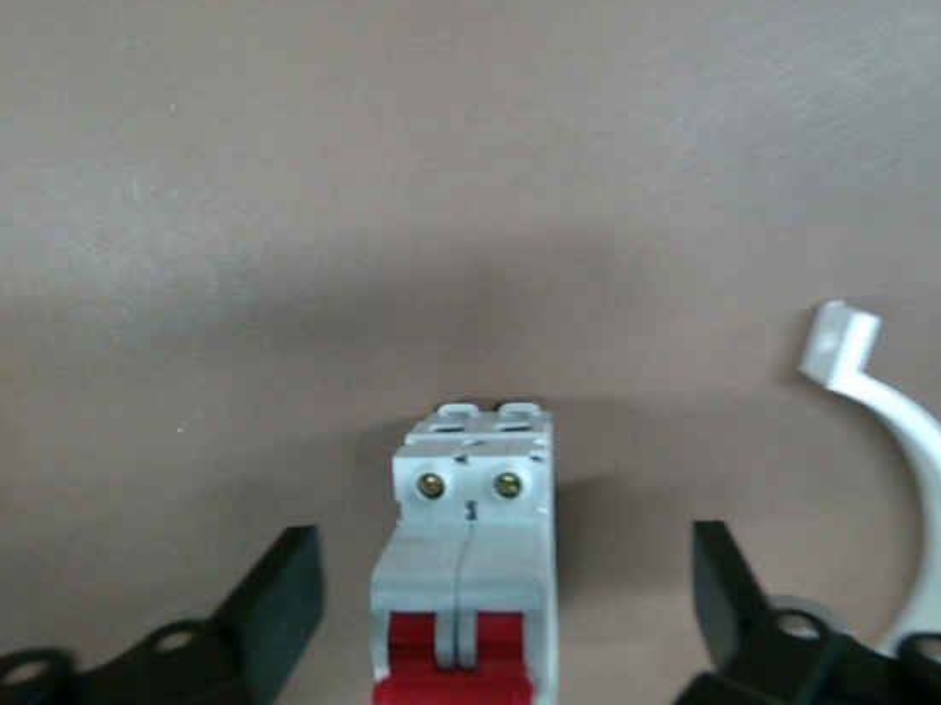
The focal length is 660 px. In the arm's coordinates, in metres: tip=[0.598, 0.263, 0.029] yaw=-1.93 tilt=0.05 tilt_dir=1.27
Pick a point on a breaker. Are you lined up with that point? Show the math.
Breaker: at (465, 577)
Going straight down, the gripper lands at: (507, 538)
Offset right in the image ≈ -0.005 m
Offset up in the image ≈ 0.007 m (measured in the arm's xy plane; from this camera angle, the point appears below the landing spot)
Image right, in the arm's axes = (cos(yaw), sin(yaw)) = (cos(-1.93), sin(-1.93)) = (-0.352, -0.936)
Image up, in the arm's axes = (-sin(yaw), cos(yaw)) = (0.936, -0.352)
Move = offset right · image right + offset up · image up = -0.005 · (-0.352, -0.936) + 0.007 · (0.936, -0.352) = (0.008, 0.002) m
New position = tip + move = (0.598, 0.263) + (0.008, 0.002) = (0.606, 0.265) m
Distance to move = √(0.008² + 0.002²) = 0.008 m
Lined up (within 0.02 m)? 0.008 < 0.02, so yes
